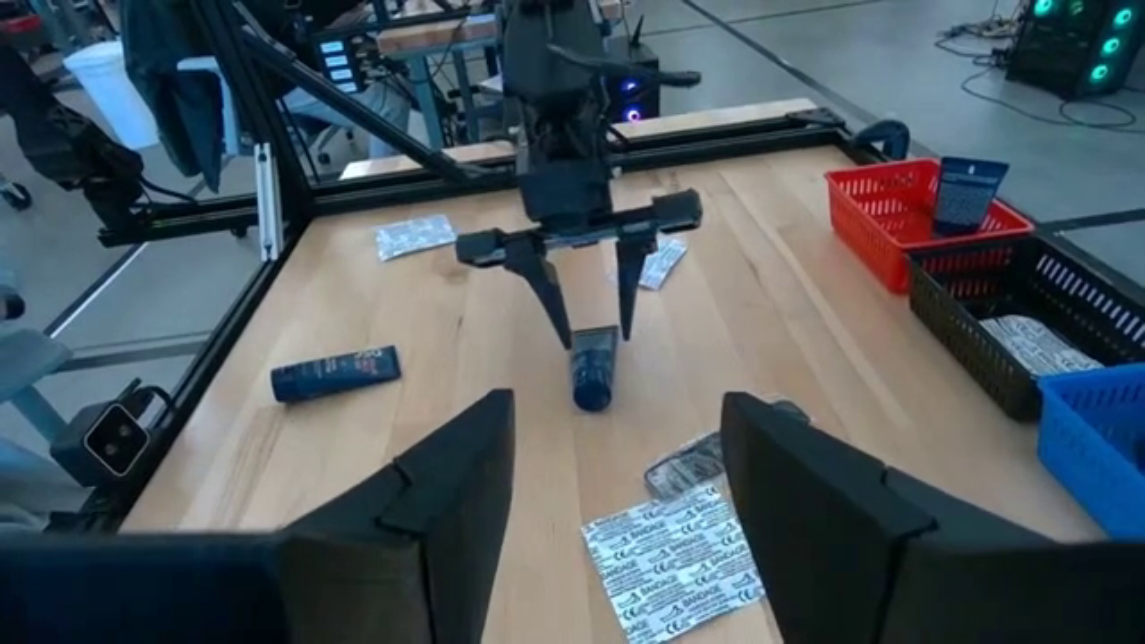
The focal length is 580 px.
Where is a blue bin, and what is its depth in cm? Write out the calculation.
Pixel: (1092, 440)
Endpoints: (1091, 371), (1091, 514)
Size in the image = 514 - 371 = 143 px
Real size ≈ 8.1 cm
Depth = focal length * real size / size in the image = 580 * 8.1 / 143 = 32.9 cm
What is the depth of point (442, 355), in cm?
52.0
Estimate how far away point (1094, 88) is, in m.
2.735
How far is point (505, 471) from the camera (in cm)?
9.4
